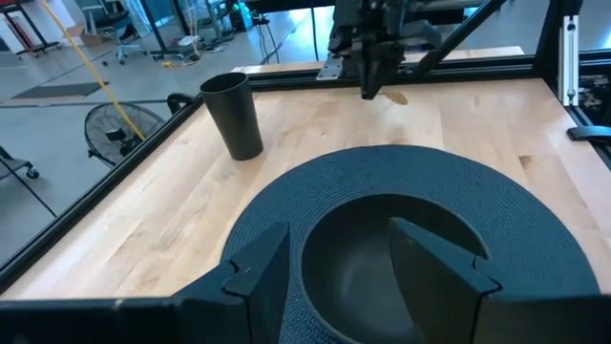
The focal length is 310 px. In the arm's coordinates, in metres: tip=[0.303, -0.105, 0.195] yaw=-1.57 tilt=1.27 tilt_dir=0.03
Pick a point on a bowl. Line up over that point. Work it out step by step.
Bowl: pixel (348, 282)
Where the gripper would land: below the picture
Gap right in the picture ≈ 0.010 m
Gap up in the picture ≈ 0.100 m
Picture right, in the arm's axes = (cos(yaw), sin(yaw)) = (cos(-1.57), sin(-1.57)) = (0.001, -1.000)
Picture up, in the arm's axes = (-sin(yaw), cos(yaw)) = (1.000, 0.001)
Move = gap right × picture right + gap up × picture up = 0.010 × (0.001, -1.000) + 0.100 × (1.000, 0.001) = (0.100, -0.010) m
Goal = tip + move = (0.303, -0.105) + (0.100, -0.010) = (0.403, -0.115) m
Distance to move = √(0.100² + (-0.010)²) = 0.100 m
Lined up to begin with (within 0.02 m)? 0.100 ≥ 0.02, so no
